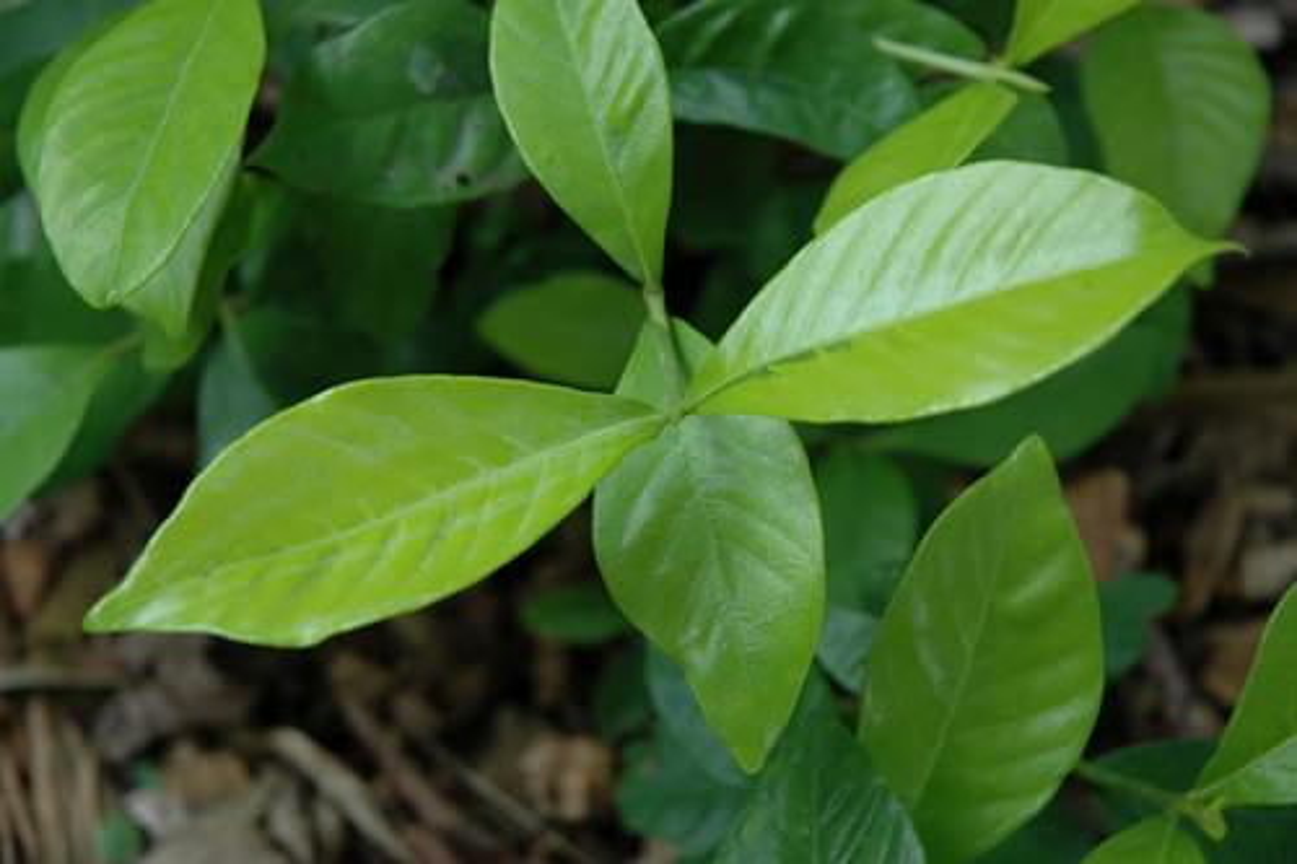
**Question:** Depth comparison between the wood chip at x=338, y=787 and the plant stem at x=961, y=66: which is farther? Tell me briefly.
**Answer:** The wood chip, by depth.

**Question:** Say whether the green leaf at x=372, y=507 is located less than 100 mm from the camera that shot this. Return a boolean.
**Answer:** false

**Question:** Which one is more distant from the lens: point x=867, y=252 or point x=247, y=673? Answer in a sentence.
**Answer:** Point x=247, y=673 is more distant.

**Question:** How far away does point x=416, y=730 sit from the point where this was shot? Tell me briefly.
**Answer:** 444 mm or so.

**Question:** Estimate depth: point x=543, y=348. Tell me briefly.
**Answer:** 391 mm, roughly.

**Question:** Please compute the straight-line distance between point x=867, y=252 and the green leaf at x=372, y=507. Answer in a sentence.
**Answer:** That's roughly 73 mm.

